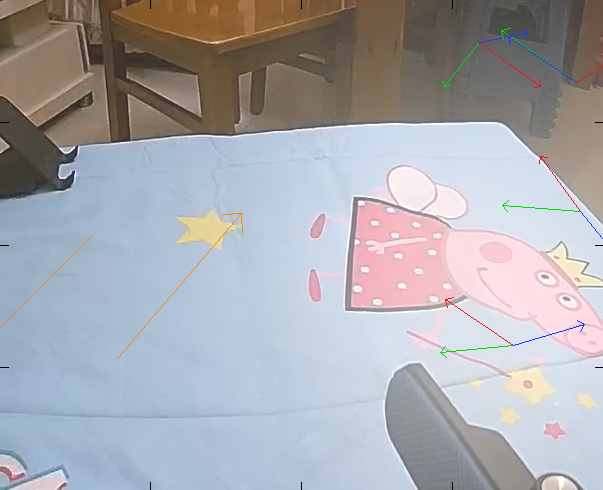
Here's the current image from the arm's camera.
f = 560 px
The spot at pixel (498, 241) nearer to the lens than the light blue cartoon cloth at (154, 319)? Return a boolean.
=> false
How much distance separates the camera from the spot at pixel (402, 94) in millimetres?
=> 1772 mm
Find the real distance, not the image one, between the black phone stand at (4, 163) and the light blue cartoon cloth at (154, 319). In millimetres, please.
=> 237 mm
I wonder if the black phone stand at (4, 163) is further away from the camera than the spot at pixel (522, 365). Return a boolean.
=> true
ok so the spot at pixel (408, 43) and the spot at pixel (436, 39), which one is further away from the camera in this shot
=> the spot at pixel (408, 43)
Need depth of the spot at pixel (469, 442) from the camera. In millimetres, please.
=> 87 mm
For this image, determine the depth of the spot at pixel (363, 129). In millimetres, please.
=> 558 mm
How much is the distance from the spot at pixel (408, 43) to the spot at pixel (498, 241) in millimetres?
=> 1636 mm
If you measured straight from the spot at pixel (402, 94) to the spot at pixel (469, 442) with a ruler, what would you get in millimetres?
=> 1790 mm
